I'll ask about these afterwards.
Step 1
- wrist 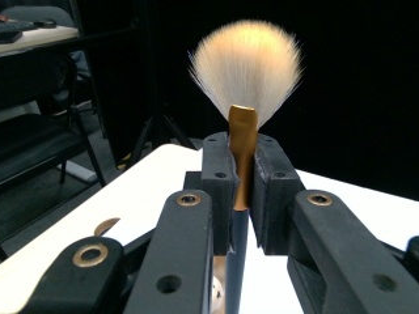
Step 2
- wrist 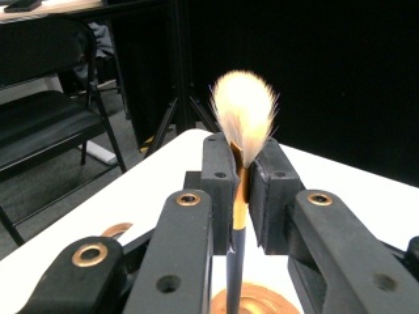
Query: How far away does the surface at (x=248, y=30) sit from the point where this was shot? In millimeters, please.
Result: 1117
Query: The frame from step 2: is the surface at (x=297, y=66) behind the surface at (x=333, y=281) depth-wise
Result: Yes
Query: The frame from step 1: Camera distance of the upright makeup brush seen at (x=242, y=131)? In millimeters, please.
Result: 98
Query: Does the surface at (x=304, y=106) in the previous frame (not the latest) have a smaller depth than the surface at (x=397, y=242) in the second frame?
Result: No
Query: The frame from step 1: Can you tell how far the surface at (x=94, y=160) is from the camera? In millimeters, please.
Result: 1189
